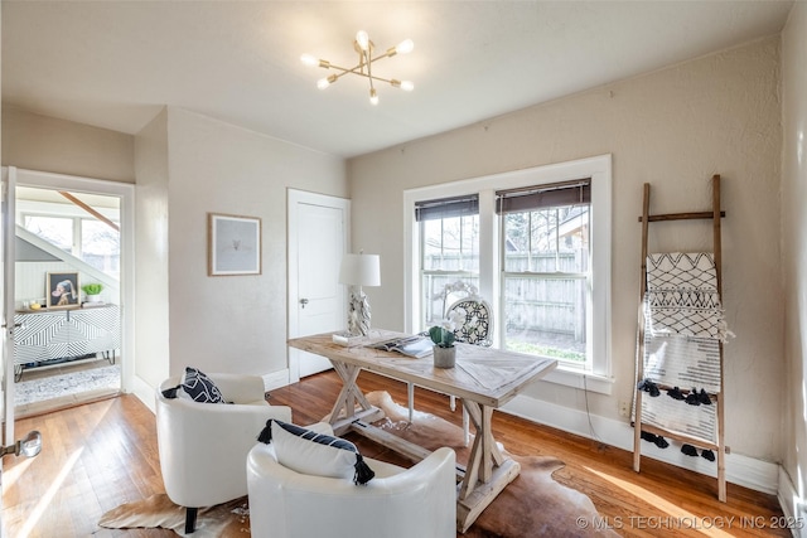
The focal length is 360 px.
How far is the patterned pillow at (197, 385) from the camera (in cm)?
194.0
